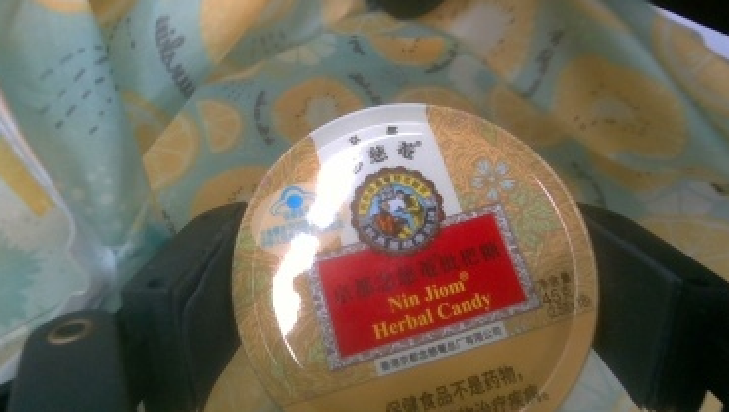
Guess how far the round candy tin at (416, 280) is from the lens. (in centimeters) 7.2 centimeters
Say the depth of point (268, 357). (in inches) 2.8 inches
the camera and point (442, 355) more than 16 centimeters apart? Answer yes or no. No
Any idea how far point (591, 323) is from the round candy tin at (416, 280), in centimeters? 3.0 centimeters
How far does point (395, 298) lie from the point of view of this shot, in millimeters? 72 millimeters
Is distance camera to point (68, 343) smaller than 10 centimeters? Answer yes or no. Yes
